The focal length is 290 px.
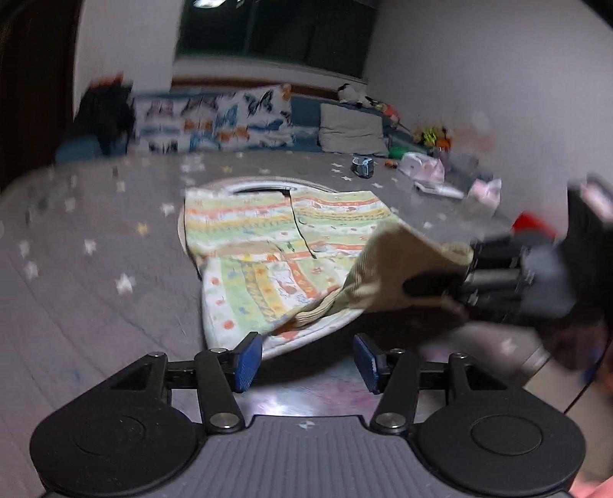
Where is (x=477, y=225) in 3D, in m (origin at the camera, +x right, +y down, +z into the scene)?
(0.385, -0.101, 0.561)

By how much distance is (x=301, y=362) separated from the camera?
22.4 cm

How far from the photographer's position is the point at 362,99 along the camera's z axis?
86.22 inches

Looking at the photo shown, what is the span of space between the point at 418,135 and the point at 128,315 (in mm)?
2574

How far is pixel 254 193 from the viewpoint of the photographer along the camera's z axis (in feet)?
1.51

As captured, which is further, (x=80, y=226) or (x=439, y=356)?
(x=80, y=226)

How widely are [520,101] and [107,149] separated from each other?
2.69 metres

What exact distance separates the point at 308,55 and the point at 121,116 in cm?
211.4

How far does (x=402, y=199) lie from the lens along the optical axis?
56.7cm

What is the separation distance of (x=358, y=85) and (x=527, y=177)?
2.16m

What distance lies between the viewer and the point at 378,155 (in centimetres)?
212.9

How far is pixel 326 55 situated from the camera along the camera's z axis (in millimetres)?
2479

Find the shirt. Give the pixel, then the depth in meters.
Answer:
(268, 264), 0.287 meters

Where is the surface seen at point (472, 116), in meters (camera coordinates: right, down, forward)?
(1.312, -1.222, 1.742)

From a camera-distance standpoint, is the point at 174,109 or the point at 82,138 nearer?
the point at 82,138

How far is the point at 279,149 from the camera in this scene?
1.90 metres

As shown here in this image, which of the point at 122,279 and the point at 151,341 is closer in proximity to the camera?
the point at 151,341

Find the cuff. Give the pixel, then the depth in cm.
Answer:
(399, 264), 19.8 cm

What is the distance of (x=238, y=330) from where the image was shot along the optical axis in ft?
0.66
